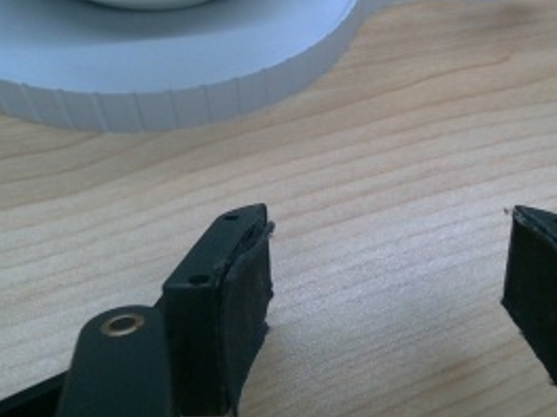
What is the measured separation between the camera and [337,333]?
0.375 feet

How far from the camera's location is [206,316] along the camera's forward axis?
2.79 inches

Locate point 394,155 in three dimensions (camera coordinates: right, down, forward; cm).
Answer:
(3.9, -1.8, 14.9)

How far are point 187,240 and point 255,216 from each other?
0.043 metres

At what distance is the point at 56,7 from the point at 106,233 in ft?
0.296

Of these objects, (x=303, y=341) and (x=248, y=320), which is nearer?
(x=248, y=320)

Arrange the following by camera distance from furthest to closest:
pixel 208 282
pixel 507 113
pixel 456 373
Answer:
pixel 507 113 > pixel 456 373 > pixel 208 282

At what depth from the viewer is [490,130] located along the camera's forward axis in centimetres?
15.6

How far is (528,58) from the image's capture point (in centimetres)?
18.0

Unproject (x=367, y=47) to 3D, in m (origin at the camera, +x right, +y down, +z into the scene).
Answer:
(0.036, -0.065, 0.182)

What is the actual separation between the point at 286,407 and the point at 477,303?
5.7 cm

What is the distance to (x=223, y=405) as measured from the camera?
2.93 inches

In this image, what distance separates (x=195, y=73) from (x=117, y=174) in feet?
0.129

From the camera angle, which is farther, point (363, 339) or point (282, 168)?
point (282, 168)

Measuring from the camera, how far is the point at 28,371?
0.111 metres

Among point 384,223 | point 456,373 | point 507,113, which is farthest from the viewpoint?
point 507,113

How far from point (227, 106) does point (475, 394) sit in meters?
0.112

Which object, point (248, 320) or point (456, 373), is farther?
point (456, 373)

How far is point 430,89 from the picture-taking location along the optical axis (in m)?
0.168

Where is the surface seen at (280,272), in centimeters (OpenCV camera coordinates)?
(0.1, 1.7, 12.4)

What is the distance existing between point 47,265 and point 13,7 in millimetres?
98

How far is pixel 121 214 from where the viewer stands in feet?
0.444

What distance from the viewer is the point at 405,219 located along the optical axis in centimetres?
13.4
